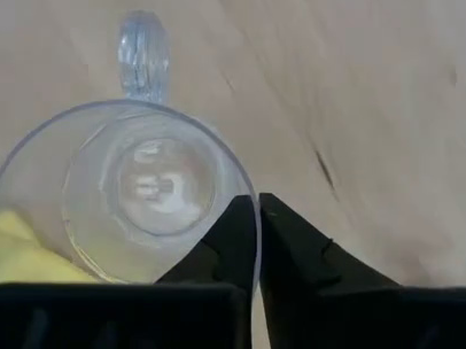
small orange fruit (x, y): Can't see any small orange fruit.
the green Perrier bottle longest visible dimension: Not in view.
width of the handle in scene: 3.4 centimetres.
